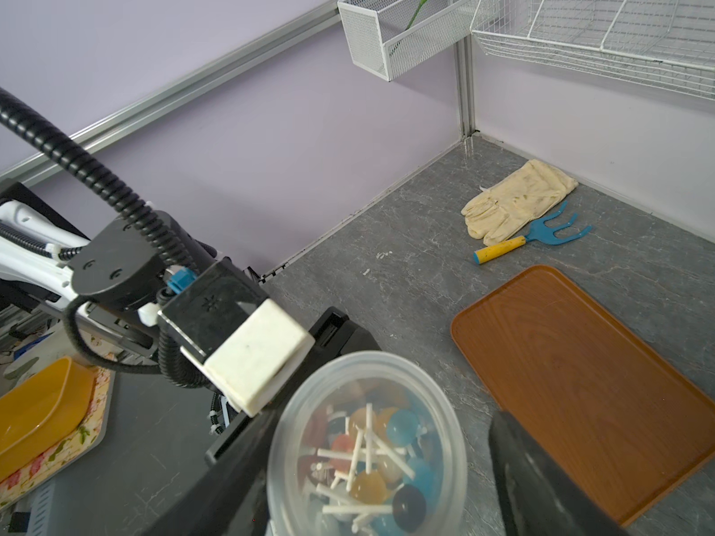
[request] Is it pixel x=467, y=436 or pixel x=188, y=425 that's closer to the camera?
[reply] pixel x=467, y=436
[request] How far back is pixel x=231, y=81 relative to pixel x=566, y=463, as seen by the camera?
[reply] 0.199 meters
[request] What's the z-distance of pixel x=618, y=119 from the camera?
[reply] 0.498 meters
[request] How far is it from pixel x=618, y=119 over to pixel x=165, y=450?
[reply] 0.995 meters
[request] Along the viewing direction, how far away is pixel x=165, y=450?
[reply] 0.586 meters
